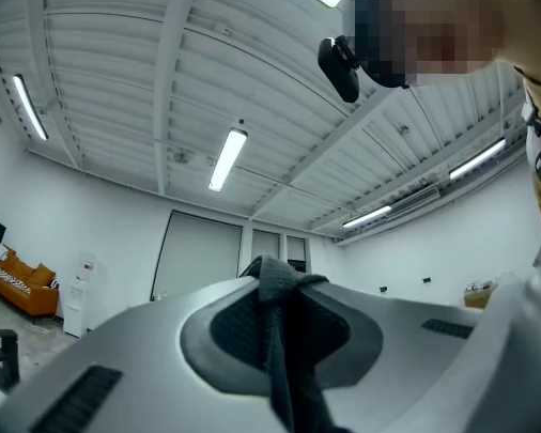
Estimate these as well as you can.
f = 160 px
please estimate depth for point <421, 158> Around 1946 mm
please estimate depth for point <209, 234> Around 3275 mm
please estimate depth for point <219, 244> Around 3326 mm
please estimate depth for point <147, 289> Around 2296 mm
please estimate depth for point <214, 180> Around 2078 mm
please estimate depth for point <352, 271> Around 4485 mm
